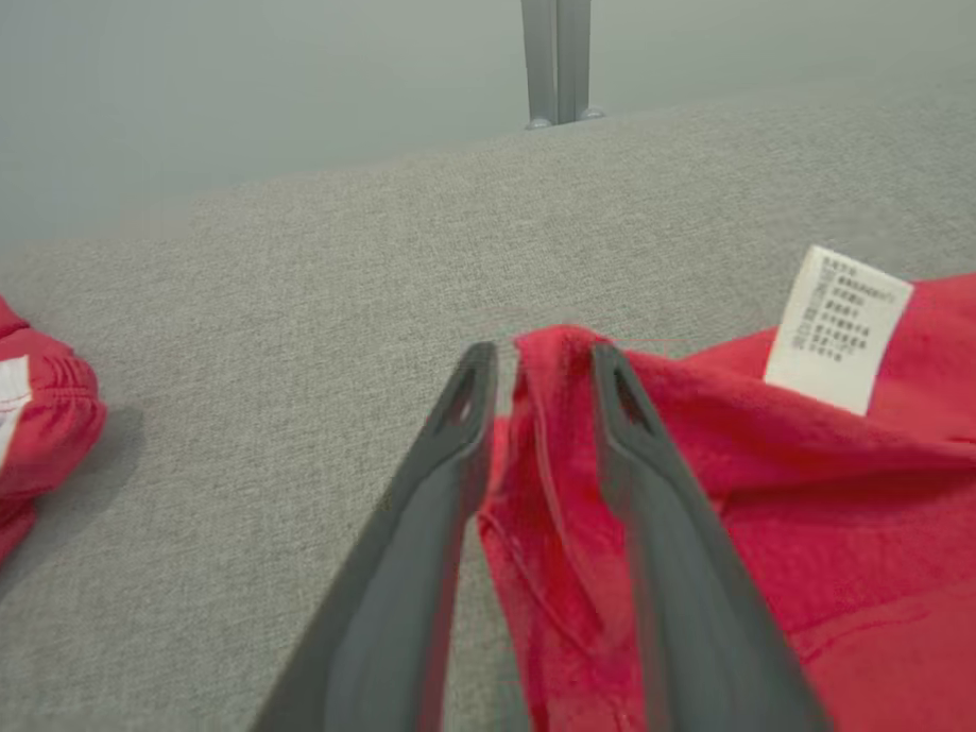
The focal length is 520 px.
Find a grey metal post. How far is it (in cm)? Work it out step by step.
Location: (555, 41)
Endpoints: (525, 46), (589, 46)
Size in pixels = 589 - 525 = 64 px
Actual size ≈ 7.5 cm
Depth = focal length * actual size / size in pixels = 520 * 7.5 / 64 = 60.9 cm
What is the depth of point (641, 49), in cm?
60.4
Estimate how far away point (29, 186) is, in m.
0.525
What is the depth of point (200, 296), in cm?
22.8
